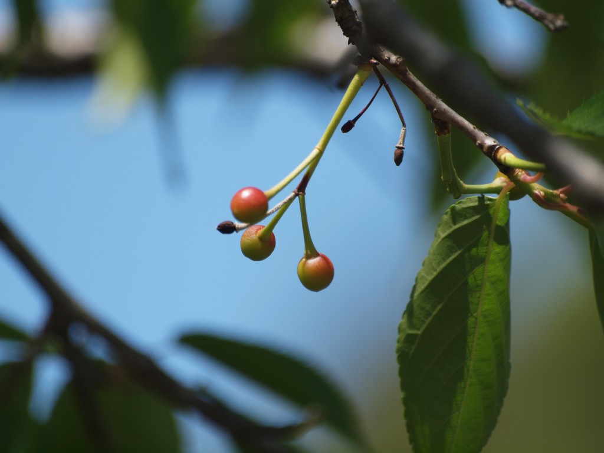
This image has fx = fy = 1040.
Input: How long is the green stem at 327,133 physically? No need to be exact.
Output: 4 cm
